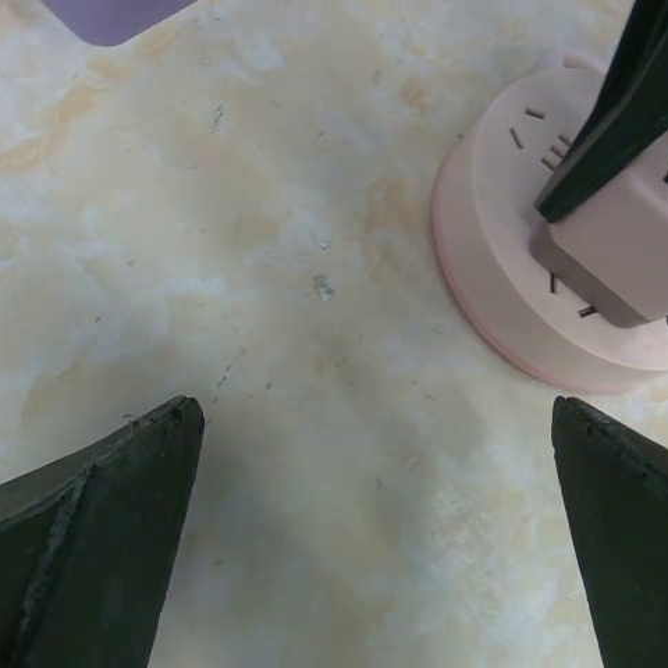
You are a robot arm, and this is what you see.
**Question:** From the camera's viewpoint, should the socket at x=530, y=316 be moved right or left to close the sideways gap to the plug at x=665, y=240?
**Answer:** right

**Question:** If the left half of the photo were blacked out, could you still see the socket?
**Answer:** yes

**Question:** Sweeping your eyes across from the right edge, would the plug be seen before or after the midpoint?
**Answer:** before

